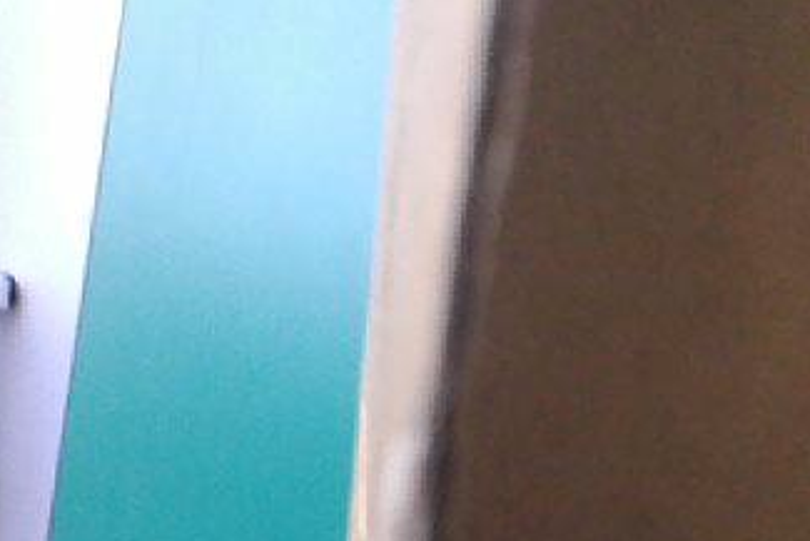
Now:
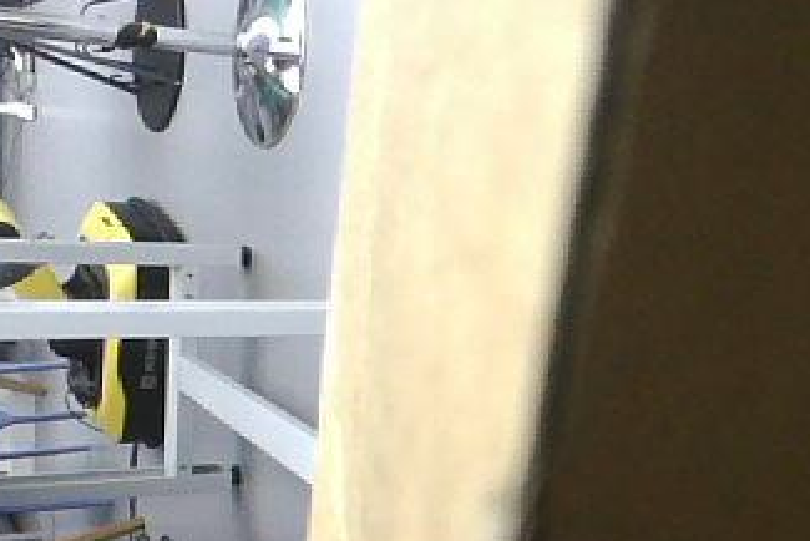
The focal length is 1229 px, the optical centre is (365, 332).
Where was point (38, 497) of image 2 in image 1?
out of view
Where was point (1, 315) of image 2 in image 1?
out of view
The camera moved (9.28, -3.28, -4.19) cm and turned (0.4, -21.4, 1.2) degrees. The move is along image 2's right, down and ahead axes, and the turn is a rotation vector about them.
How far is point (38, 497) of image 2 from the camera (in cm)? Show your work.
In image 1: out of view, so can't triangulate
Depth by eye ≈ 339.3 cm
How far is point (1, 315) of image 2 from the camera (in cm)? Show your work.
In image 1: out of view, so can't triangulate
Depth by eye ≈ 188.0 cm
